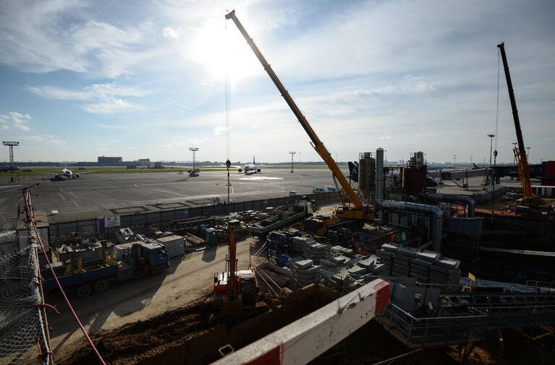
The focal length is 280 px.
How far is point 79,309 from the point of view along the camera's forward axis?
1523 centimetres

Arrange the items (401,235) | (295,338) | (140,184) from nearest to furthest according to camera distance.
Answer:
1. (295,338)
2. (401,235)
3. (140,184)

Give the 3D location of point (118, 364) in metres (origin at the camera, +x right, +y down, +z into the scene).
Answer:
(-6.33, 7.25, 11.17)

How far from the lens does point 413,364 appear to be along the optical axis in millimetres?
11328

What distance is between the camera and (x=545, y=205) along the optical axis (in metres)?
35.9

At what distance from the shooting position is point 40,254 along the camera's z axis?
18.0m

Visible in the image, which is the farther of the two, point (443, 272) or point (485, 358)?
point (443, 272)

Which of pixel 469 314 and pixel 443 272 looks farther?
pixel 443 272

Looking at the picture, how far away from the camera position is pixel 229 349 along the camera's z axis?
35.8ft

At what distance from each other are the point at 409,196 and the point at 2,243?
36424mm

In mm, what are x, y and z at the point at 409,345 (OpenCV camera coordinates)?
(5064, 6226, 10742)

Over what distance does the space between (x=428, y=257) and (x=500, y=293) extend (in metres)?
3.64

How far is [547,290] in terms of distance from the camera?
1554 cm

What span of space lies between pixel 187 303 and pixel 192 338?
178 inches

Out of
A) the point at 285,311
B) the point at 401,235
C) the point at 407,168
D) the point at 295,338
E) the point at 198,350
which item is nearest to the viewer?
the point at 295,338

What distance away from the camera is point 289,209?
114ft

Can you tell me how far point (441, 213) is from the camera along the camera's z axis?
23.9 meters

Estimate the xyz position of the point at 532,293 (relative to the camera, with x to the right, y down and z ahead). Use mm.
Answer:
(12923, 5638, 14211)

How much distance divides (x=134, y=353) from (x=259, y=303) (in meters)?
6.00

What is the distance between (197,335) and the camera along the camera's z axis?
12.7 meters

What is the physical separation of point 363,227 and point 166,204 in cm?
3015

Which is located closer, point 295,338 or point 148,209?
point 295,338

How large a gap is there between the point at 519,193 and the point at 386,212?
40418 millimetres
